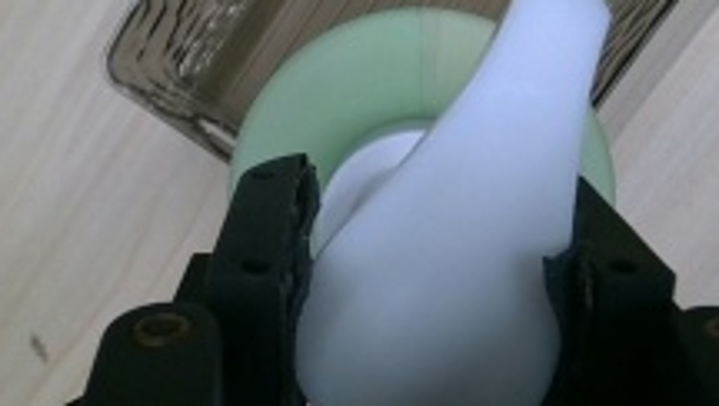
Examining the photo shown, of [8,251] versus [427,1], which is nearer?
[427,1]

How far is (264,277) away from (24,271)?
1.047ft

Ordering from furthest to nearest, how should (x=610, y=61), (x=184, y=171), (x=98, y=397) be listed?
1. (x=184, y=171)
2. (x=610, y=61)
3. (x=98, y=397)

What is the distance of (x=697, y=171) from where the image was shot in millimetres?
325

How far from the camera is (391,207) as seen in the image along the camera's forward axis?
0.09 meters

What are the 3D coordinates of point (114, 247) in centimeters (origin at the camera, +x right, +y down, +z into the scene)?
(-11.9, 2.2, 35.0)

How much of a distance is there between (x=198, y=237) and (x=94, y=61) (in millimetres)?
96

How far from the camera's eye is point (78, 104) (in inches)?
13.35

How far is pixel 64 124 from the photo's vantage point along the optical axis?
0.34 metres

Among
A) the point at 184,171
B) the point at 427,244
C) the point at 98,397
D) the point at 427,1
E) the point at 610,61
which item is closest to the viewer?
the point at 98,397

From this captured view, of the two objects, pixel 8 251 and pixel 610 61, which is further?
pixel 8 251

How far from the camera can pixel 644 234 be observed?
13.06 inches

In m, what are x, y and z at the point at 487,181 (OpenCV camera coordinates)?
(0.016, -0.003, 0.091)

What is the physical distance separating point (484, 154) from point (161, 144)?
0.891 ft

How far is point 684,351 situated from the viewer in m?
0.07

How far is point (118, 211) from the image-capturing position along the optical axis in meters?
0.35

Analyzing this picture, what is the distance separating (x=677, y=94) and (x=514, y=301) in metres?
0.27

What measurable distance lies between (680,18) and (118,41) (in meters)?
0.23

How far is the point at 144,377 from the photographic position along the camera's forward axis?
0.07m

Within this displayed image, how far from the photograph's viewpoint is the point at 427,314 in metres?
0.09

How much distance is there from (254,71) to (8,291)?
0.17 m

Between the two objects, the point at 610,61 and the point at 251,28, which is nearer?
the point at 610,61

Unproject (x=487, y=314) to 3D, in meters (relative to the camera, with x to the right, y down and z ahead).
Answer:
(0.015, 0.013, 0.088)
